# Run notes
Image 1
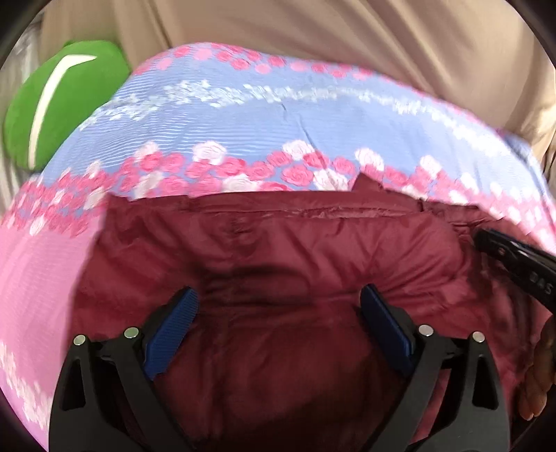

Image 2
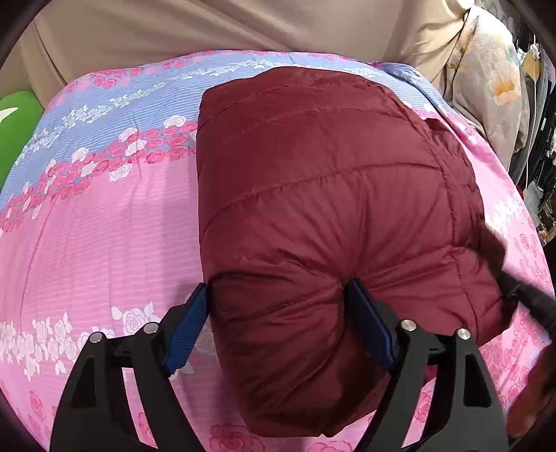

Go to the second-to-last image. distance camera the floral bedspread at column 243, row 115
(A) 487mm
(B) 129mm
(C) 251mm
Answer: (C) 251mm
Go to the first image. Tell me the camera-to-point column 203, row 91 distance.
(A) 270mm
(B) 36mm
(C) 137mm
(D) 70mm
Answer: (A) 270mm
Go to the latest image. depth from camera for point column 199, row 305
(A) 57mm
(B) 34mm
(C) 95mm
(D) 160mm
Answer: (C) 95mm
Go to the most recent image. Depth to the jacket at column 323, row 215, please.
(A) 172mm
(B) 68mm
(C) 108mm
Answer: (C) 108mm
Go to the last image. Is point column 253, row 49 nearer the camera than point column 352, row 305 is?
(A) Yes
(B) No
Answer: (B) No
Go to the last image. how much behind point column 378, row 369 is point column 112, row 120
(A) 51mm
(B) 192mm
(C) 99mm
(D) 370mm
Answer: (B) 192mm
